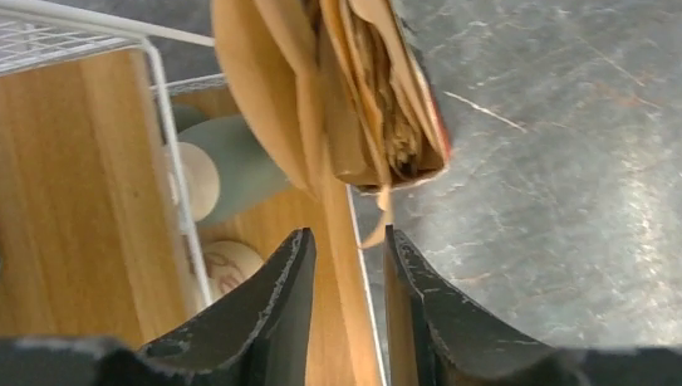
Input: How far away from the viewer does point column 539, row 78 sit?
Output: 40.5 cm.
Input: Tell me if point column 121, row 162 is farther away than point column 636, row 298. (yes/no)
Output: No.
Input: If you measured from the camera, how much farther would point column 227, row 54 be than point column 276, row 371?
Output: 17.9 cm.
